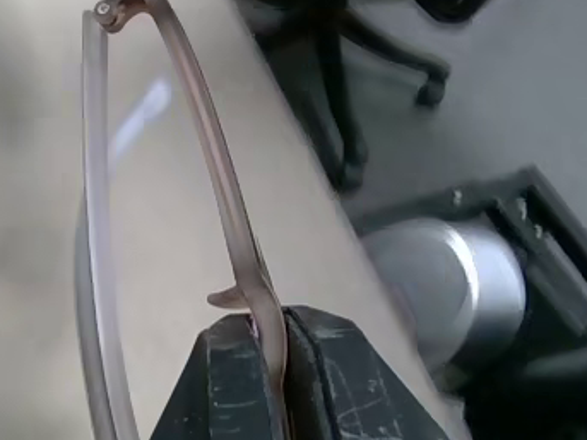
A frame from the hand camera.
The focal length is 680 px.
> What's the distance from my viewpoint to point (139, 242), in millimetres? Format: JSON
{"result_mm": 172}
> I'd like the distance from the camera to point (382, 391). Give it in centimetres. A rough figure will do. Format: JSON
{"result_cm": 8}
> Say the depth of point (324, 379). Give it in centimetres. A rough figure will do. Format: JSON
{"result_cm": 8}
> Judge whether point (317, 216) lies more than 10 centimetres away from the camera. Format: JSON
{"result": true}
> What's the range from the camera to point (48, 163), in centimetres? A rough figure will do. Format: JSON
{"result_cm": 17}
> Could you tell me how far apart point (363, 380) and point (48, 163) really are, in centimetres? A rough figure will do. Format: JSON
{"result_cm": 12}
